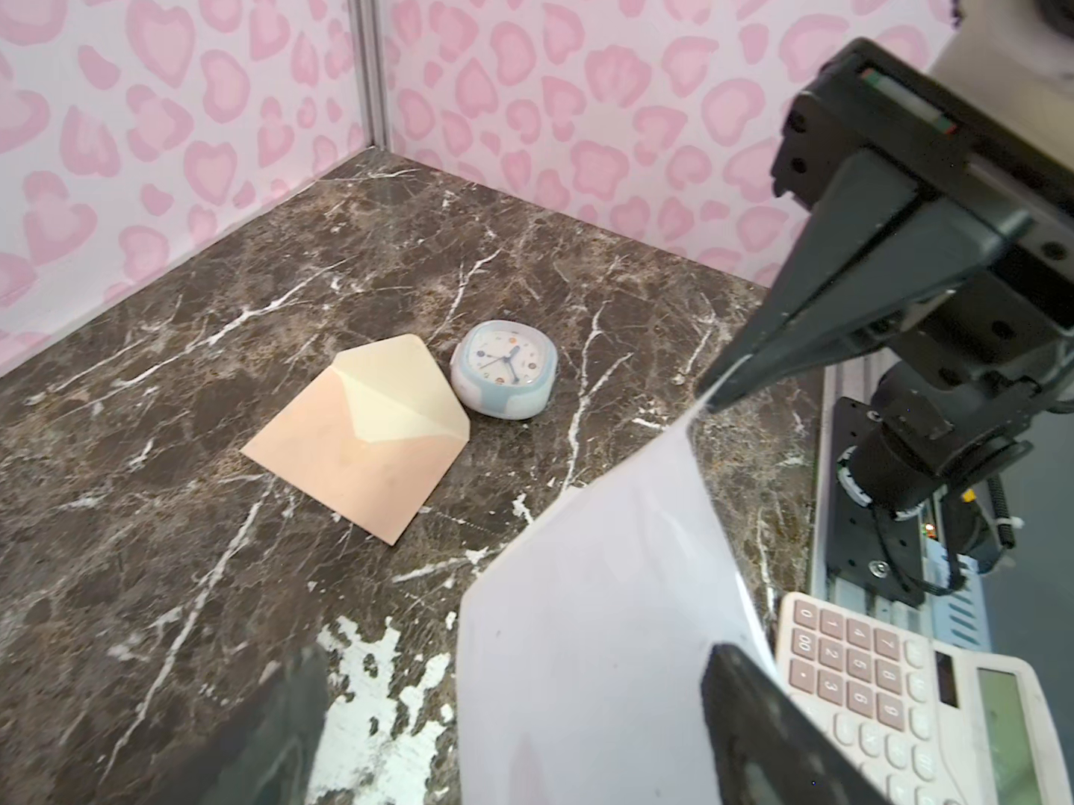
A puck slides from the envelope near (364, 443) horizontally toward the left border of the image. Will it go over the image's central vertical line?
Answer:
no
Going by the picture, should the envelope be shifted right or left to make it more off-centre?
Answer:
left
